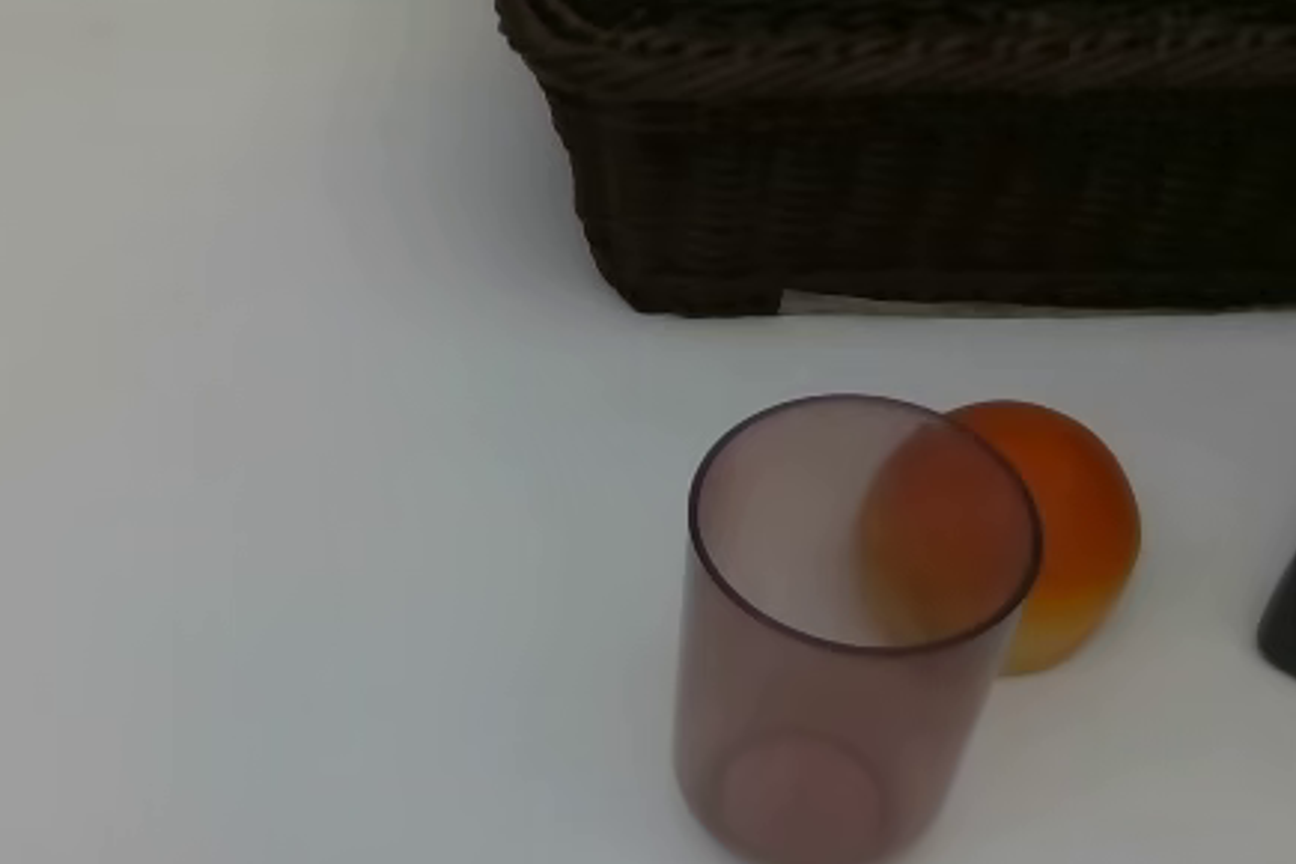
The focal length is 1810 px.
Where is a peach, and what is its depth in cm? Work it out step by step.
Pixel: (1068, 525)
Opposite edges: (1032, 403), (1084, 638)
Span in pixels = sqrt((1084 - 1032)^2 + (638 - 403)^2) = 241 px
Physical span ≈ 6.0 cm
Depth = focal length * physical span / span in pixels = 1810 * 6.0 / 241 = 45.1 cm
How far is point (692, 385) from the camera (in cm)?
52.2
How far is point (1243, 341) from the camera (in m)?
0.527
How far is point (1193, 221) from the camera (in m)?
0.491
